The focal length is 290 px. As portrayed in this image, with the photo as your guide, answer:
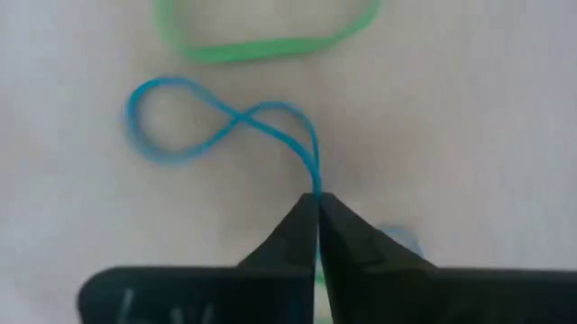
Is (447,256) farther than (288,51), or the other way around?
(447,256)

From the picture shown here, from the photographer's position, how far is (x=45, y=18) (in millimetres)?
93

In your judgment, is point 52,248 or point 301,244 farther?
point 52,248

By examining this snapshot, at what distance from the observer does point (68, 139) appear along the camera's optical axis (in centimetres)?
10.5

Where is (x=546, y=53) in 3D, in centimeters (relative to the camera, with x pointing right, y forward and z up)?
(9.2, 10.3, 3.8)

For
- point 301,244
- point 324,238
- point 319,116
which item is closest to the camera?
point 301,244

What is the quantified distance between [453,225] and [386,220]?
2.9 centimetres

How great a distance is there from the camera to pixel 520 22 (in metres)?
0.10

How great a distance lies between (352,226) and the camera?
75 millimetres

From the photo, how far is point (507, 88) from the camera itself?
0.11m

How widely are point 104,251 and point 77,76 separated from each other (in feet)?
0.23

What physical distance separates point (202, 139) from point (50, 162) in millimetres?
57

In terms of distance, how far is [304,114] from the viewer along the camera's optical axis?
0.348 feet

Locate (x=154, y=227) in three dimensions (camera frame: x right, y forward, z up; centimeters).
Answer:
(-5.3, 11.6, -2.7)

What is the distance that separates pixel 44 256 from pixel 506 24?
0.638 feet

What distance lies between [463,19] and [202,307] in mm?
115

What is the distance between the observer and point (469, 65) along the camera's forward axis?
10.3 cm

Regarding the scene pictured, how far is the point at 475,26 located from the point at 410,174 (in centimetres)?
5.6

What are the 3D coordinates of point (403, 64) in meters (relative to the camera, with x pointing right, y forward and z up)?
(0.041, 0.102, 0.033)

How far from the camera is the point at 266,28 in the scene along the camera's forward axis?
0.10 m

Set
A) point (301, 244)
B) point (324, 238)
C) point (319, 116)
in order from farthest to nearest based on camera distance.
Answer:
point (319, 116), point (324, 238), point (301, 244)

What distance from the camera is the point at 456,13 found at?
0.323ft

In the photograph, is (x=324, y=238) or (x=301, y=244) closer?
(x=301, y=244)
